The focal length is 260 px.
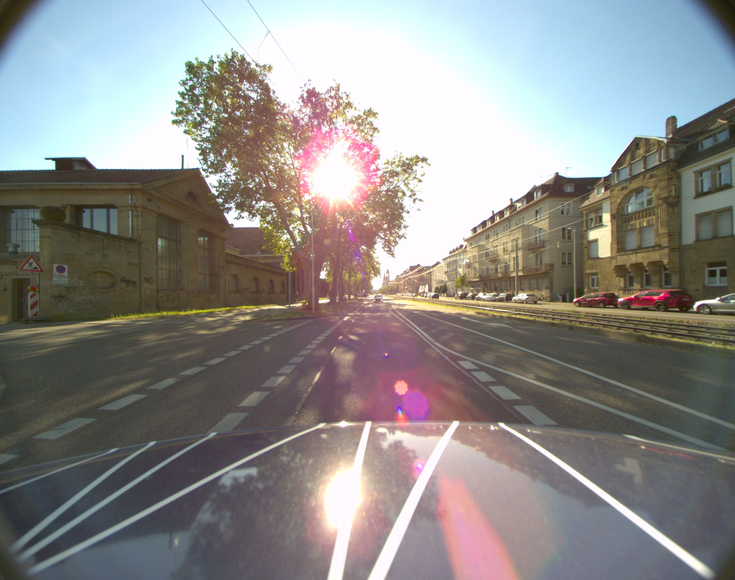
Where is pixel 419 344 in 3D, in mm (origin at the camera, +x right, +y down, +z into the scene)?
(1521, 1552, 7772)

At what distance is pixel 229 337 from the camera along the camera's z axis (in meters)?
9.45

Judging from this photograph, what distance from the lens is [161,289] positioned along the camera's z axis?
58.3 ft

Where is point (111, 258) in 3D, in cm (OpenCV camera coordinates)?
(-1414, -190, 1415)

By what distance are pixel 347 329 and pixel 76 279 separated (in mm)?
13418

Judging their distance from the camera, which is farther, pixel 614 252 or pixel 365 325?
pixel 614 252

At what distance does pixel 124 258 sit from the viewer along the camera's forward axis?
1491cm

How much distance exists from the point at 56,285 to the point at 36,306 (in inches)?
42.4

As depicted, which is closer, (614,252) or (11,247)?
(11,247)

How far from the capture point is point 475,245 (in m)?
61.9

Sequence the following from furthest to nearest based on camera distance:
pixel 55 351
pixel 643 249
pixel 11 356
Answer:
pixel 643 249 > pixel 55 351 > pixel 11 356

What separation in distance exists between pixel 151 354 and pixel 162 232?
49.9ft

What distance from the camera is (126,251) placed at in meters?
15.1

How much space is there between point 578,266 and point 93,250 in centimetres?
5105

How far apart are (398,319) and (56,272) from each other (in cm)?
1674

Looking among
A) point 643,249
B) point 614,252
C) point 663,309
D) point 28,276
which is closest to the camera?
point 28,276

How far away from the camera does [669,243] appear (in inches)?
867

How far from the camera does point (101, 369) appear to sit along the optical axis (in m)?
5.46

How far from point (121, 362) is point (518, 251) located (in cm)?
5049

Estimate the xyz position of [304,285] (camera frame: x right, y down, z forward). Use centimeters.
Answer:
(-1389, -162, 5534)

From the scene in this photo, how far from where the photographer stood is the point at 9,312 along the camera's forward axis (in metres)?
11.7

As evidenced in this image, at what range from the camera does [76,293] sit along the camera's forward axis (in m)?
12.5
